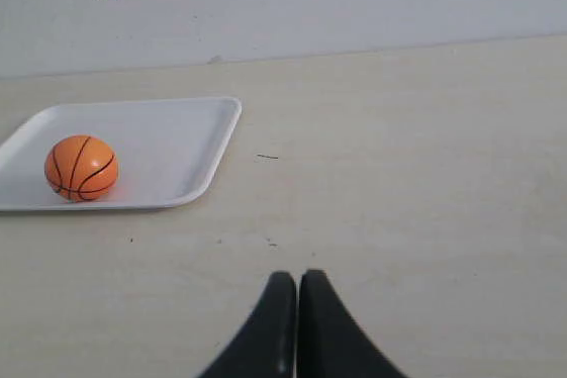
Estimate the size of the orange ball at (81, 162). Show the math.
Real span ≈ 5.8 cm
Opposite edges: (81, 134), (81, 201)
Span in the image = 201 − 134 = 67 px
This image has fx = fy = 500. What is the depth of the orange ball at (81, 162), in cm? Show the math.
Distance = focal length × real span ÷ span in the image = 500 × 5.8 ÷ 67 = 43.3 cm
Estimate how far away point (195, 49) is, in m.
0.688
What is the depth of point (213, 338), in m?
0.321
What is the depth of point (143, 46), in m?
0.695
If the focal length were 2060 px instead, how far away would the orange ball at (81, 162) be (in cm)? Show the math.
Distance = focal length × real span ÷ span in the image = 2060 × 5.8 ÷ 67 = 178.3 cm
